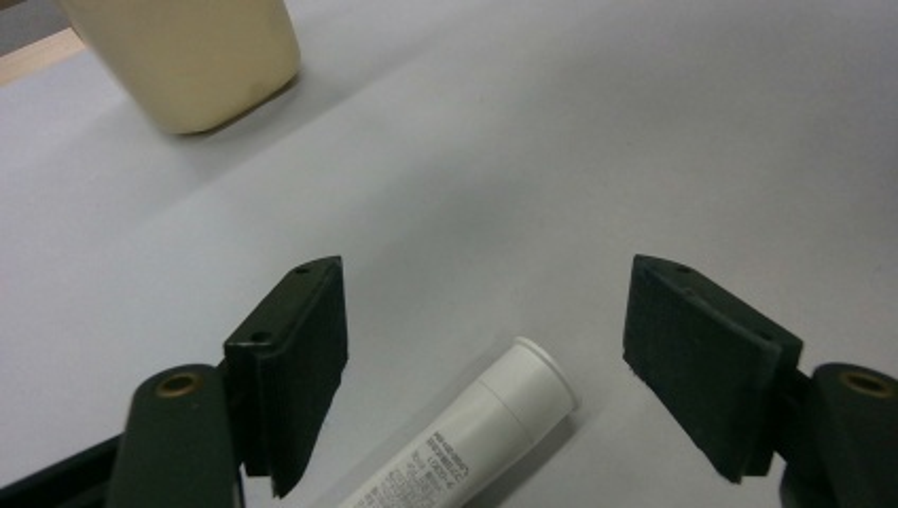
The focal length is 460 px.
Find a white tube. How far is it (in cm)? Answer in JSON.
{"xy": [467, 439], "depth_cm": 11.9}
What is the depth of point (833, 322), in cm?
15.1
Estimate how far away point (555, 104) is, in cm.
22.6
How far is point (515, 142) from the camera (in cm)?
21.2
